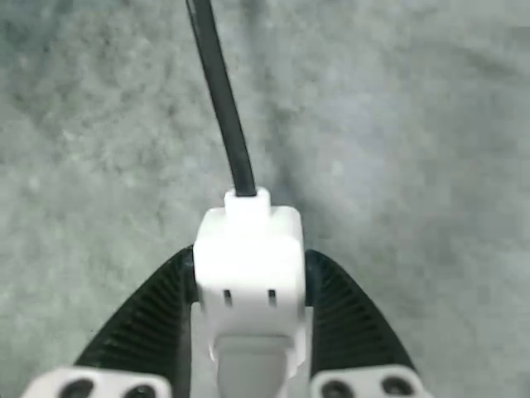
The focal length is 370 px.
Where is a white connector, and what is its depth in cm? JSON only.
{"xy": [249, 261], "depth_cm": 10.2}
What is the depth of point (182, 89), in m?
0.109
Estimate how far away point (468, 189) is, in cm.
12.2
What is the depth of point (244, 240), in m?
0.101
